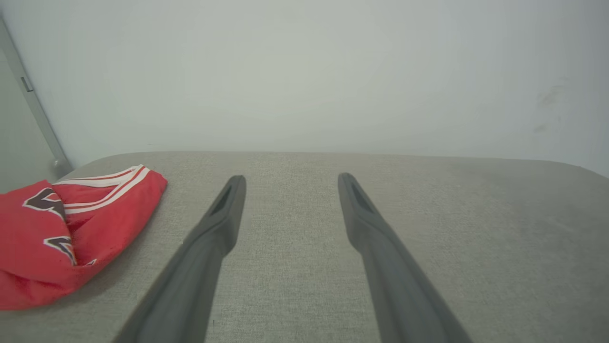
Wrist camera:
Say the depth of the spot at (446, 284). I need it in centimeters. Approx. 21.8 cm
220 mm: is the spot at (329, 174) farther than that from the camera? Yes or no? Yes
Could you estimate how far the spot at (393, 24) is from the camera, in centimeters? Approx. 52.7 cm
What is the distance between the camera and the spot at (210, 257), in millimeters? Approx. 71 mm
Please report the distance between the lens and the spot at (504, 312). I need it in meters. Approx. 0.196 m
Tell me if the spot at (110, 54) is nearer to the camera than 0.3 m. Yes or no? No
